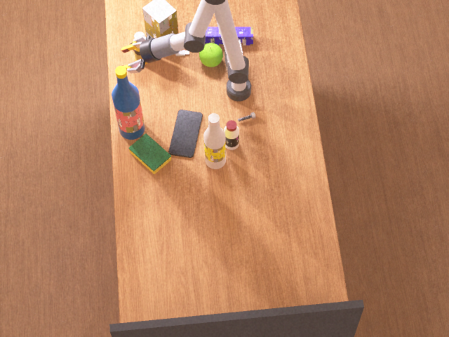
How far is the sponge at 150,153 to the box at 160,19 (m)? 0.39 meters
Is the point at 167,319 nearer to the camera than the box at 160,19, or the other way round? the point at 167,319
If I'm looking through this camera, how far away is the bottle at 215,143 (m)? 2.58 meters
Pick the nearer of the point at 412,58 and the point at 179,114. the point at 179,114
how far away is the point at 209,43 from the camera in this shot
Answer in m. 2.90 meters
